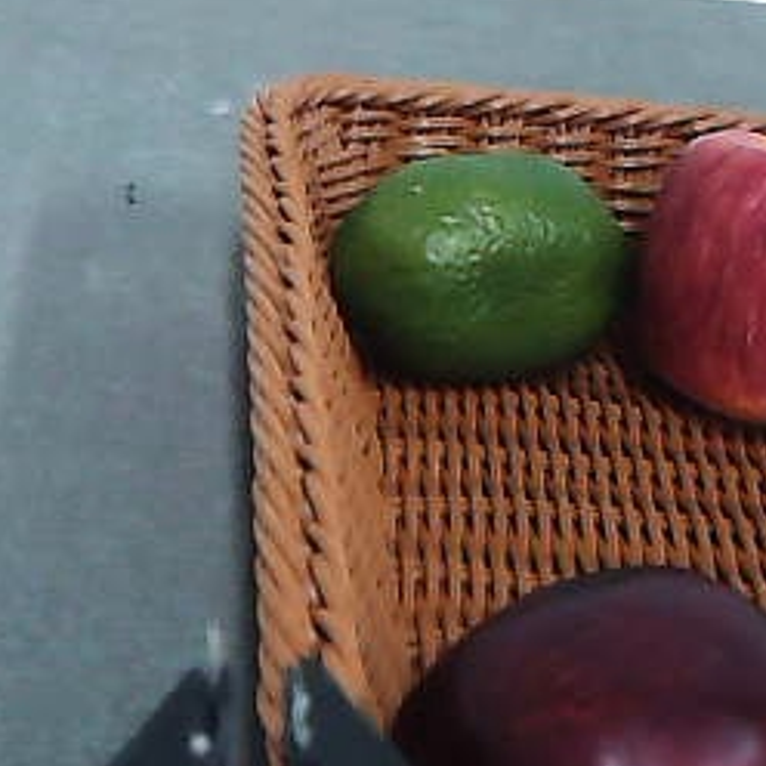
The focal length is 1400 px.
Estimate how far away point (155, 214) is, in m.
0.459
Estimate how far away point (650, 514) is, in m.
0.332
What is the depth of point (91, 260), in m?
0.428
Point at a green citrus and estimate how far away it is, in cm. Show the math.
Pixel: (480, 264)
Opposite edges: (478, 152), (478, 378)
Span in pixels = 378 − 152 = 226 px
Actual span ≈ 5.7 cm
Distance from the camera = focal length × actual span ÷ span in pixels = 1400 × 5.7 ÷ 226 = 35.3 cm
